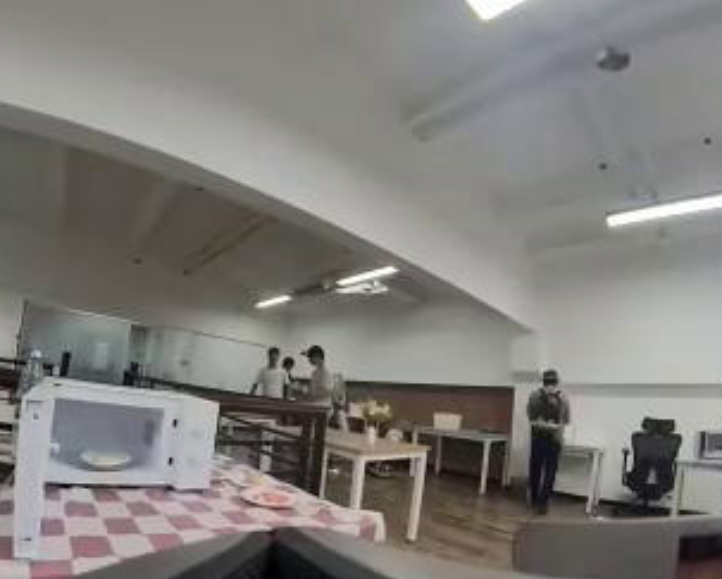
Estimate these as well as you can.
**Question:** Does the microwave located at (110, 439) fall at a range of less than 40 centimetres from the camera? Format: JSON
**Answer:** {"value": false}

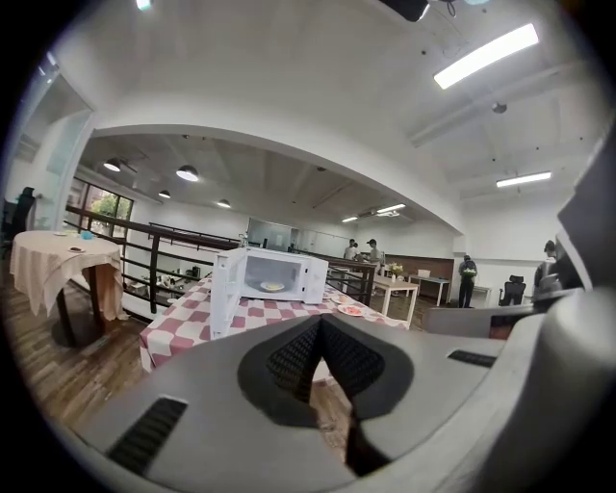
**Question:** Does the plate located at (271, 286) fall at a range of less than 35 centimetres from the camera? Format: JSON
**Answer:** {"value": false}

